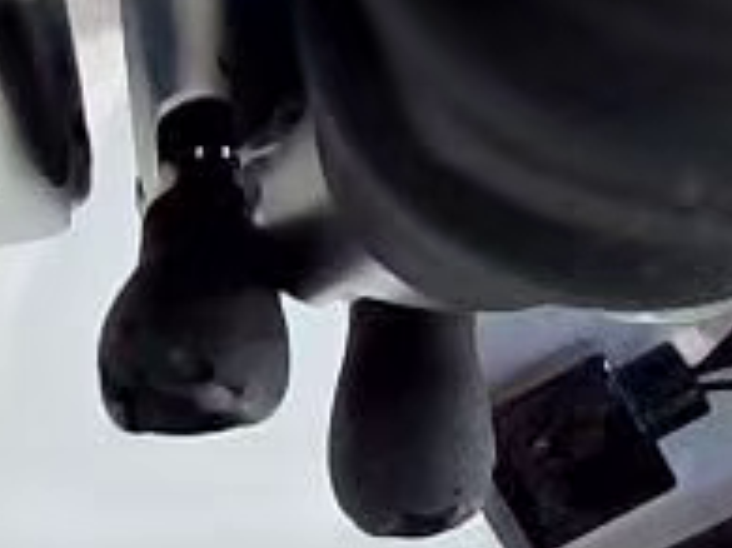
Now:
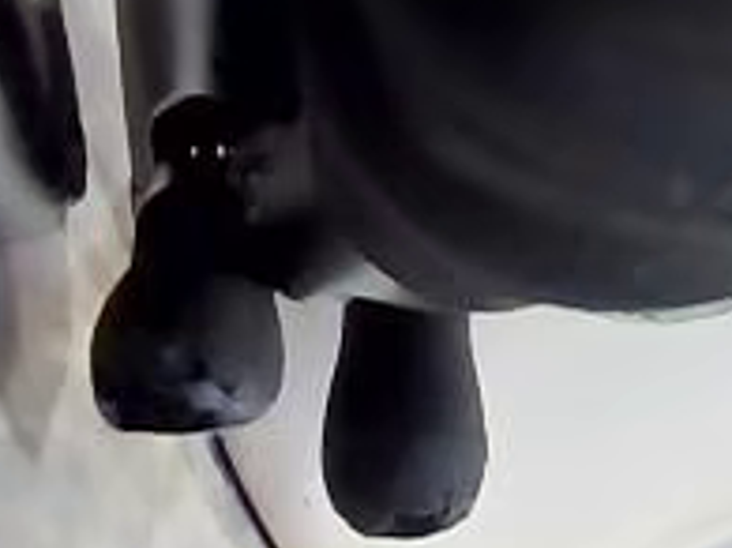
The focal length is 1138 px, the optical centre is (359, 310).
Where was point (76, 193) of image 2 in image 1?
on the gripper
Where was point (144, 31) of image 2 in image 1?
on the gripper
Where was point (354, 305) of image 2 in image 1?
on the gripper
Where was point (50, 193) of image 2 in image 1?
on the gripper
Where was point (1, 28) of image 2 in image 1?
on the gripper
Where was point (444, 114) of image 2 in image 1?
on the gripper
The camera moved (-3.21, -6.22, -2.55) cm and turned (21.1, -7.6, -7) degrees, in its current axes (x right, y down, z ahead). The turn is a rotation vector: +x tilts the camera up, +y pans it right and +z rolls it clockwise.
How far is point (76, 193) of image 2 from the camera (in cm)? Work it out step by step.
In image 1: it moves with the camera, so can't triangulate
Depth by eye ≈ 13.0 cm
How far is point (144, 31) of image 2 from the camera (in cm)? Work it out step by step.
In image 1: it moves with the camera, so can't triangulate
Depth by eye ≈ 13.6 cm
